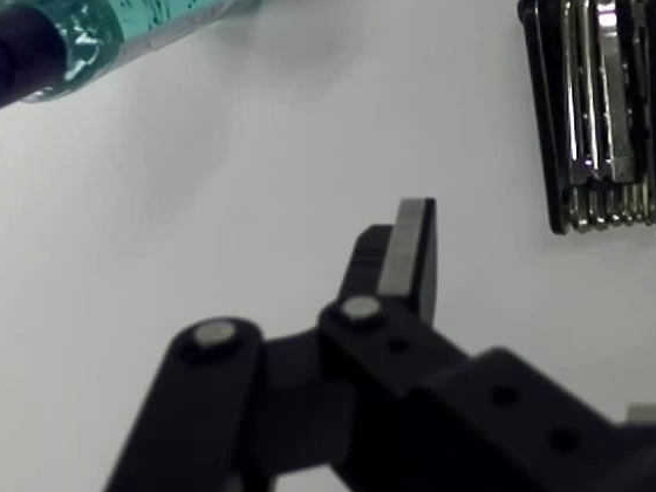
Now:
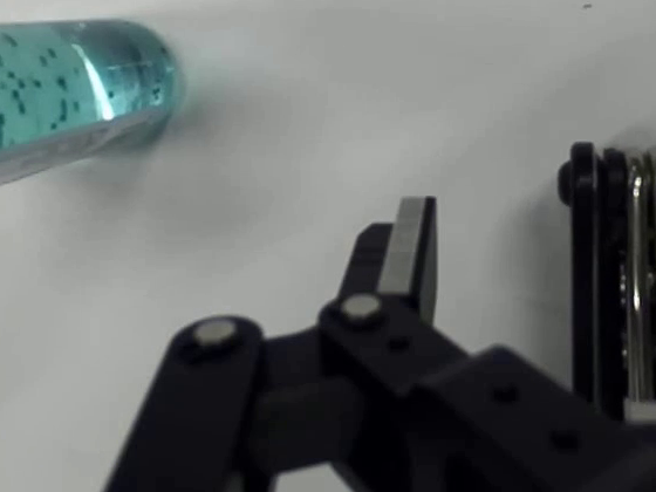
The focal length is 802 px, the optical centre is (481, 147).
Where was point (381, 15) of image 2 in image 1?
out of view
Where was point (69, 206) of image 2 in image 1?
[212, 54]
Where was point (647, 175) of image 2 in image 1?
[573, 0]
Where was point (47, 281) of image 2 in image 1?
[208, 105]
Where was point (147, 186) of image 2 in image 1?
[258, 37]
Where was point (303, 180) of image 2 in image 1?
[358, 24]
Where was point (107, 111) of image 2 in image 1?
out of view
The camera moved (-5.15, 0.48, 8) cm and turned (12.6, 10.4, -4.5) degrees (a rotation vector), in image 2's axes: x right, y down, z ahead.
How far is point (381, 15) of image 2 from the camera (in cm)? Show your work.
Same point in image 1: out of view, so can't triangulate
Depth ≈ 19.3 cm
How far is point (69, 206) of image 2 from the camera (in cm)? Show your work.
Same point in image 1: (212, 54)
Lens distortion: small
Without the rotation = (212, 54) rotated by (-12.6, -10.4, 4.5) degrees = (41, 202)
Parallax in x = 41 − 69 = -28 px
Pixels from centre = 41 − 481 = -440 px
Depth = (focal length × move right − pixels from centre × move ahead) / parallax = (802 × (-5.15) − (-440) × 8) / (-28) = (-4130.3 − (-3520)) / (-28) = -610.3 / (-28) = 21.8 cm
